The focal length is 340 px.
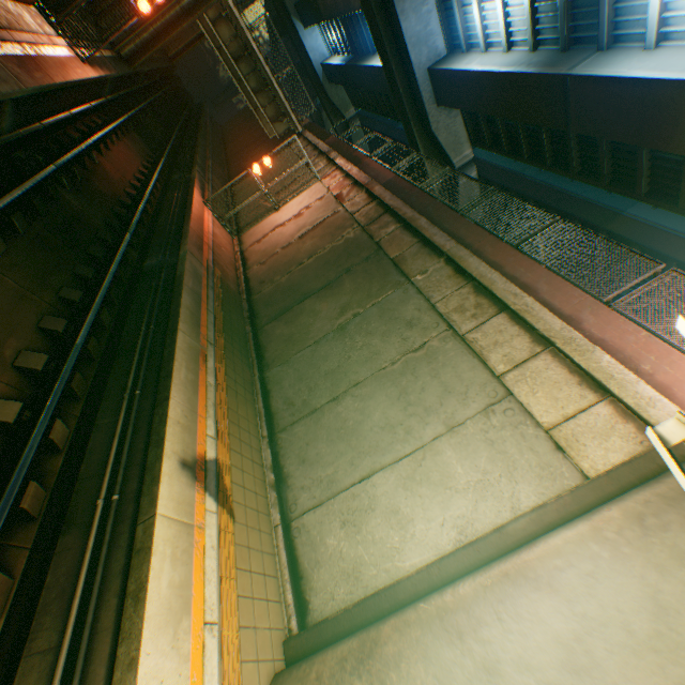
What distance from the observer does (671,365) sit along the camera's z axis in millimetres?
5109

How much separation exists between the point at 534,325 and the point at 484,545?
3.75 metres

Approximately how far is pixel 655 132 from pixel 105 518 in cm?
1665

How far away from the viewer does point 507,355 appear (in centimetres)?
623

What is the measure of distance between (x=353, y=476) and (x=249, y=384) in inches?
151

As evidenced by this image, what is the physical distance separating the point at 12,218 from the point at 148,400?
14.2 feet

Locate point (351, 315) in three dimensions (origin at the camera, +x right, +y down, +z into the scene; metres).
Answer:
(0.24, -0.72, 9.09)

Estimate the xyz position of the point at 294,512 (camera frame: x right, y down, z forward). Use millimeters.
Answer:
(-895, 3187, 6434)

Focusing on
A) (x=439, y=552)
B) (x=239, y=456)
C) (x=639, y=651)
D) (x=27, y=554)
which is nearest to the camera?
(x=639, y=651)

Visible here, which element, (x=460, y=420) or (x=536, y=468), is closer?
(x=536, y=468)

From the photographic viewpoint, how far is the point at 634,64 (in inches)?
417

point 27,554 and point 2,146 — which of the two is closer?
point 27,554

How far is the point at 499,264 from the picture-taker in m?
7.90

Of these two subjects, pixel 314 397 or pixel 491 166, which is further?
pixel 491 166

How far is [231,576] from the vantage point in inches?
188

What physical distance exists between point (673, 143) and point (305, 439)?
13728mm

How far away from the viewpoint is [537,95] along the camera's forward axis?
545 inches

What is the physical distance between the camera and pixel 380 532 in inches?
216

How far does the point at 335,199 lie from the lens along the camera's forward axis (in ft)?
45.8

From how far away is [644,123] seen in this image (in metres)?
10.7

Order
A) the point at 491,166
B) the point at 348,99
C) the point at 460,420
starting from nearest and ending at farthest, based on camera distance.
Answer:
the point at 460,420, the point at 491,166, the point at 348,99

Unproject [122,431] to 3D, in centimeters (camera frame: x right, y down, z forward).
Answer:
(-358, 146, 558)

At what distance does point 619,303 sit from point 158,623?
26.8ft
